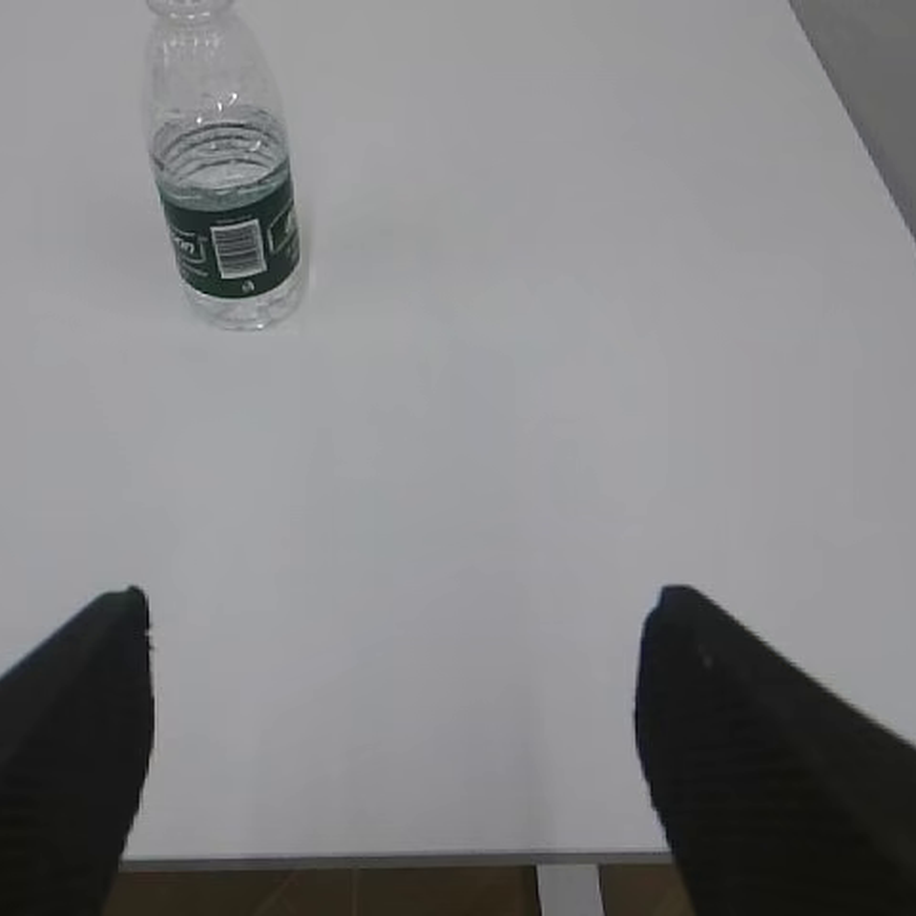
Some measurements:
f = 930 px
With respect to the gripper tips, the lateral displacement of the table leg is 6.0cm to the right.
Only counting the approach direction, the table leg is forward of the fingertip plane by 11.4cm.
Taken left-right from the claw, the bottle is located 6.0cm to the left.
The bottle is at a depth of 38.3cm.
